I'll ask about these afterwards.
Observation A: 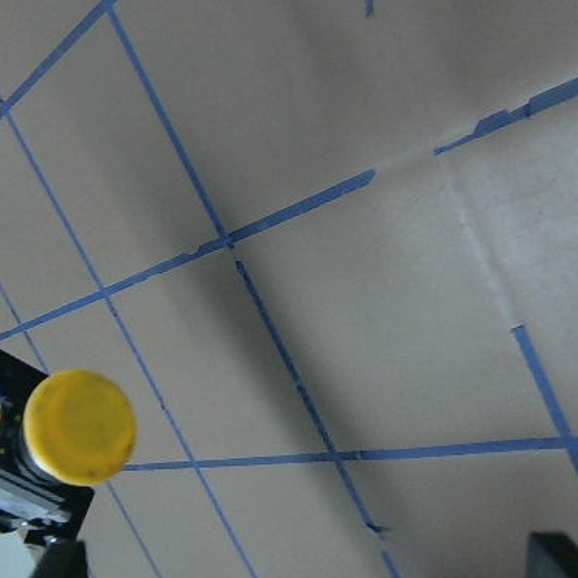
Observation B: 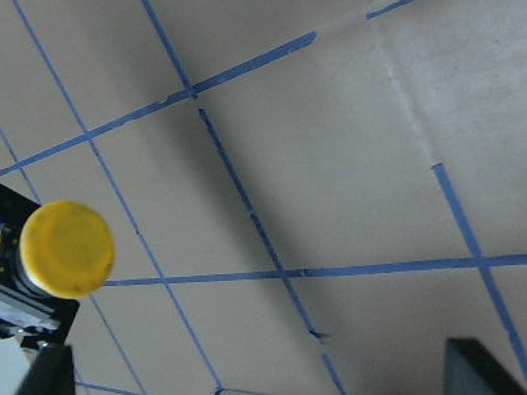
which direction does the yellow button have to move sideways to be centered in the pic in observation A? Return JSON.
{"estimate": "right"}
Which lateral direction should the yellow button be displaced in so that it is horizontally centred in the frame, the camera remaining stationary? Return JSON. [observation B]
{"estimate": "right"}
